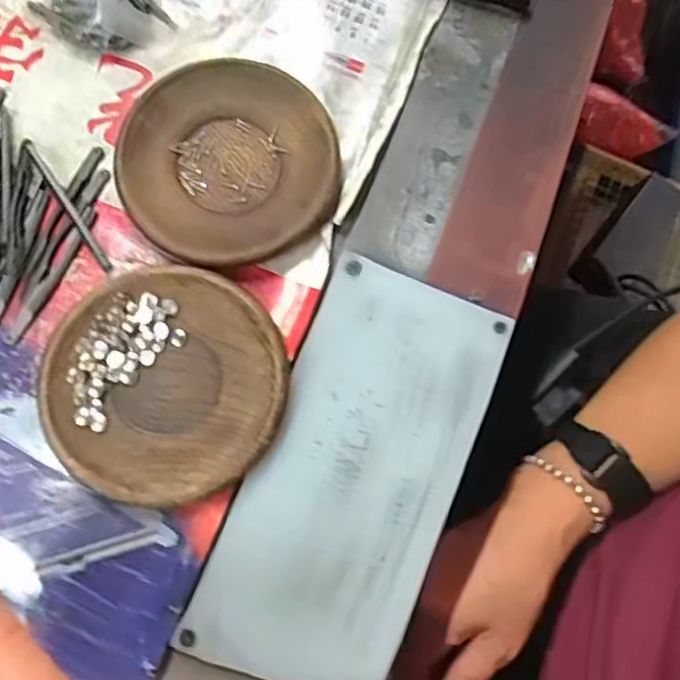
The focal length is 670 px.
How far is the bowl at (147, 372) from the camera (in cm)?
32.5
